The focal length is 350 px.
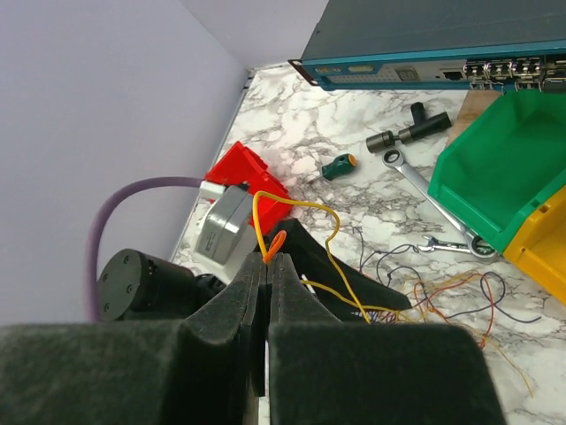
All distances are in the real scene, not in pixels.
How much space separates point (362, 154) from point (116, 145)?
0.505m

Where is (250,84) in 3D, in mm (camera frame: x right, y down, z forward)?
(-91, -341, 912)

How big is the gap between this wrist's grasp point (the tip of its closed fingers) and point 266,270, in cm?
3.3

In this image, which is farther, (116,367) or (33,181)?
(33,181)

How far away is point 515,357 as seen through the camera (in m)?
0.386

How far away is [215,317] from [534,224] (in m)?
0.378

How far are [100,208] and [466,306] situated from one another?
2.126ft

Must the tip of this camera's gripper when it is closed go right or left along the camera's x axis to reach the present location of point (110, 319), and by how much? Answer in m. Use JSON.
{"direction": "left", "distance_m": 0.124}

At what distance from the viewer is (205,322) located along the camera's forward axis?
7.4 centimetres

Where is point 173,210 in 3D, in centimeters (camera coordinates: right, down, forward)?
(-27.3, -1.0, 84.8)

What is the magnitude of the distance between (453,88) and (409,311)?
0.310m

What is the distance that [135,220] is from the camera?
78.2cm

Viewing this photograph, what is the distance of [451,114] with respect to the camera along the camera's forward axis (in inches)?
21.08

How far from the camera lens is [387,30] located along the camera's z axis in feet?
0.868

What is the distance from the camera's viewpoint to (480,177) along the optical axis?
1.506 ft

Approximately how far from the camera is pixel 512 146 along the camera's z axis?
0.448 m

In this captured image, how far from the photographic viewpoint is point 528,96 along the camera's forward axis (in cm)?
41.3

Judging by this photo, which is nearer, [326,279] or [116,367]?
[116,367]

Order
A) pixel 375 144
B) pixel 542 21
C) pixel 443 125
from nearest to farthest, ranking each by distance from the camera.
pixel 542 21
pixel 443 125
pixel 375 144

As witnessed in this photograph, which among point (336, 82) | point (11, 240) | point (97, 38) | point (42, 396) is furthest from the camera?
point (97, 38)

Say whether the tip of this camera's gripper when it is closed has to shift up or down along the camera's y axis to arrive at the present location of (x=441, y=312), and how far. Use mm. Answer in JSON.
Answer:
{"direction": "down", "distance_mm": 106}

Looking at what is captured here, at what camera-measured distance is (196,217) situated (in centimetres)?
81.0

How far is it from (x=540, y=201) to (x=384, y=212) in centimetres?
22.1

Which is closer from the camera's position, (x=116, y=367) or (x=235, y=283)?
(x=116, y=367)

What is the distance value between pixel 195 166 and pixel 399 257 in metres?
0.570

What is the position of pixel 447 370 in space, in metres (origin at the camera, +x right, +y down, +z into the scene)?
(0.014, 0.014, 0.031)

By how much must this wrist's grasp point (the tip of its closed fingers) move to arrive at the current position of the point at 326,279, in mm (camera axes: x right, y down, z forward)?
(41, 35, 143)
